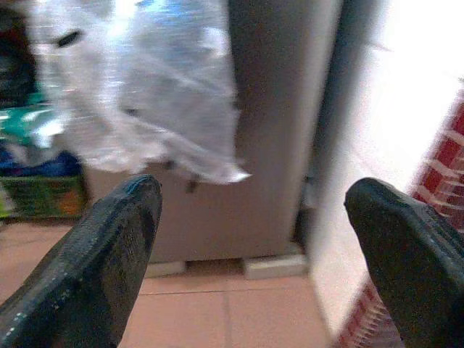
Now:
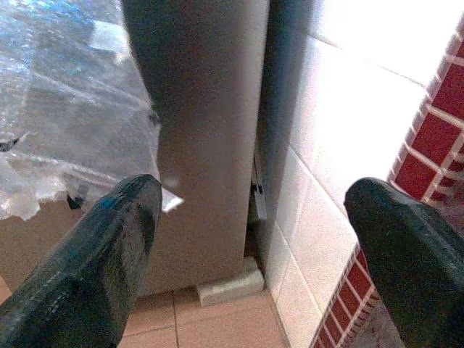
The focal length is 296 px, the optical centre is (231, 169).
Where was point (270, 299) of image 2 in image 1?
[308, 283]
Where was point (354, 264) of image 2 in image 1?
hidden
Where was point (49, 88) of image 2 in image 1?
[168, 74]
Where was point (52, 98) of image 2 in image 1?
[168, 82]
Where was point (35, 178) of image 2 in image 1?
[146, 141]
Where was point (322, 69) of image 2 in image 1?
[379, 74]
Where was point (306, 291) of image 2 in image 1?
[344, 269]
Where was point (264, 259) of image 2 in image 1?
[307, 246]
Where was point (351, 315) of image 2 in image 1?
hidden
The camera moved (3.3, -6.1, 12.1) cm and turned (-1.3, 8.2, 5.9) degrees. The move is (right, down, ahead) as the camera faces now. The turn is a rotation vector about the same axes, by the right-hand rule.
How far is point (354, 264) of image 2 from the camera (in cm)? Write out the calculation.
Match in image 1: hidden, so can't triangulate
Estimated depth ≈ 45.3 cm
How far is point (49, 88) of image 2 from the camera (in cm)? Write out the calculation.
Match in image 1: (168, 74)
Lens distortion: small
With the camera's turn undone = (168, 74) rotated by (1.3, -8.2, -5.9) degrees = (111, 72)
Parallax in x = 111 - 49 = 62 px
Pixels from centre = 111 - 231 = -120 px
Depth = (focal length × move right - pixels from centre × move ahead) / parallax = (296 × 3.3 - (-120) × 12.1) / 62 = (976.8 - (-1452)) / 62 = 2428.8 / 62 = 39.2 cm
